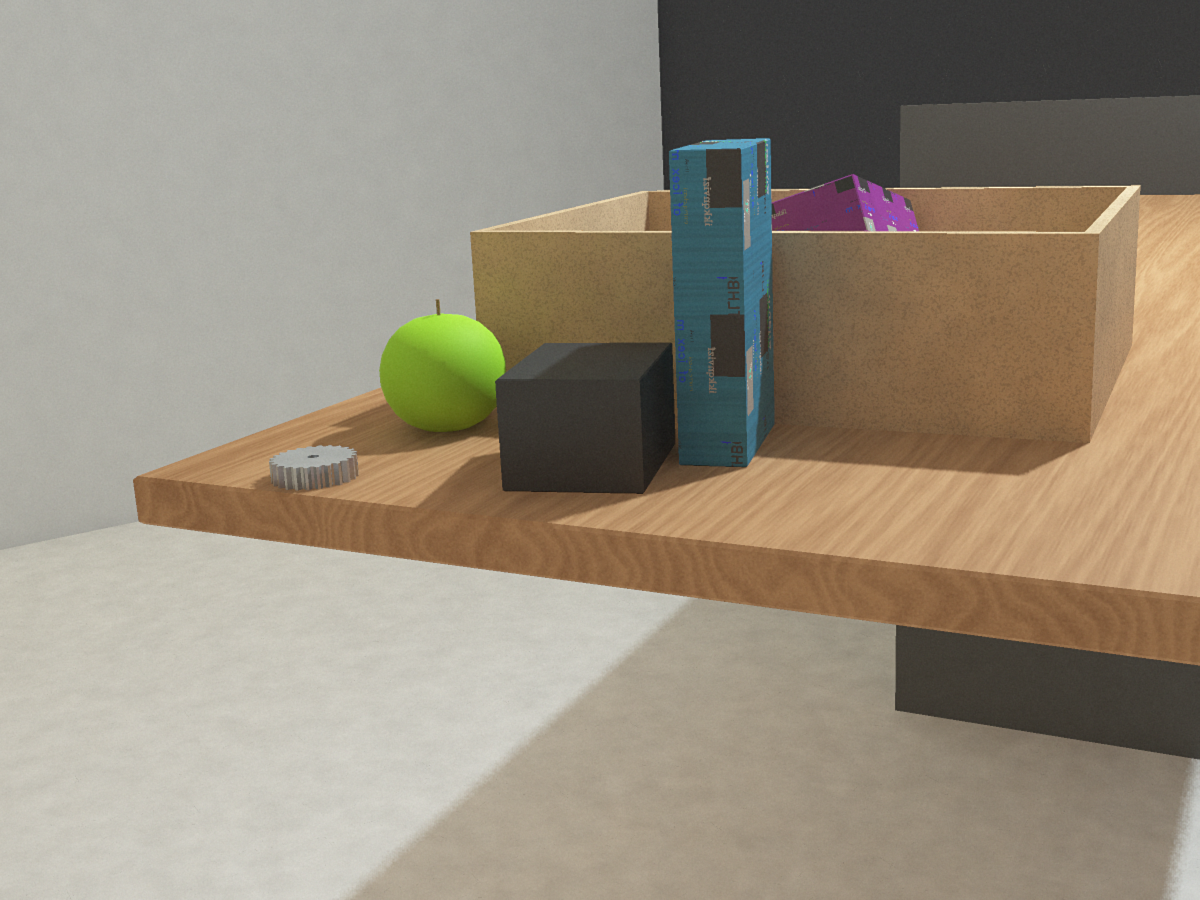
How much farther pixel column 490, row 430 is than the box at column 586, row 417 from the camera: 15.7 cm.
The nearer to the camera, of pixel column 1064, row 295 and pixel column 388, row 219, is pixel column 1064, row 295.
The scene depth at the gear at column 313, row 467 is 78.5 cm.
Depth comparison of pixel column 1175, row 482 and pixel column 357, row 638: the farther is pixel column 357, row 638.
